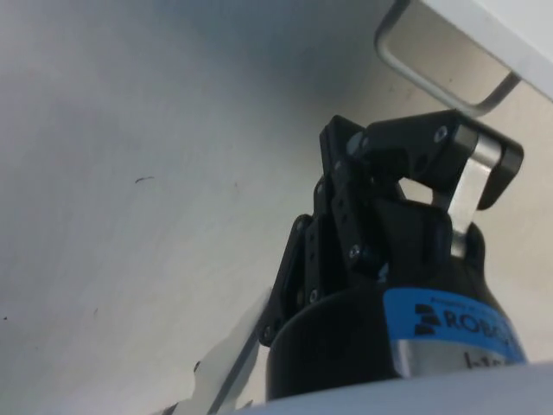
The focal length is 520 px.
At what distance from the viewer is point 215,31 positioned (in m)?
0.42

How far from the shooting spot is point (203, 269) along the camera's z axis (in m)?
0.48

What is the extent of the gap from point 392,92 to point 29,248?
0.34 metres

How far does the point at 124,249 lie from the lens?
0.46 m

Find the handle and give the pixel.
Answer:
[422, 81]

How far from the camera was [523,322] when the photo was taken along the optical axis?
0.55 m

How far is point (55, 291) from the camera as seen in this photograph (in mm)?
460

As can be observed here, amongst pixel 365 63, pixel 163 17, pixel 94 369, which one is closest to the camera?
pixel 163 17

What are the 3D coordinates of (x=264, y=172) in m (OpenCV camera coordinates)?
(-0.012, -0.039, 0.462)

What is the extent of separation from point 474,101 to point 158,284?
1.077 ft

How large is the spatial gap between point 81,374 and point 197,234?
16.8 cm

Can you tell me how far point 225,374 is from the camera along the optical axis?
0.51 metres

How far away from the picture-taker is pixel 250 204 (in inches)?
18.40

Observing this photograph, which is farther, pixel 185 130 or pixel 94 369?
pixel 94 369

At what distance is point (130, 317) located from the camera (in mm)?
477

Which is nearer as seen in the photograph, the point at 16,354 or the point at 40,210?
the point at 40,210

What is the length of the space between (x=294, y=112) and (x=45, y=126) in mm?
202

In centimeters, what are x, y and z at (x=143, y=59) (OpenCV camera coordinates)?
(-10.7, -12.6, 42.1)
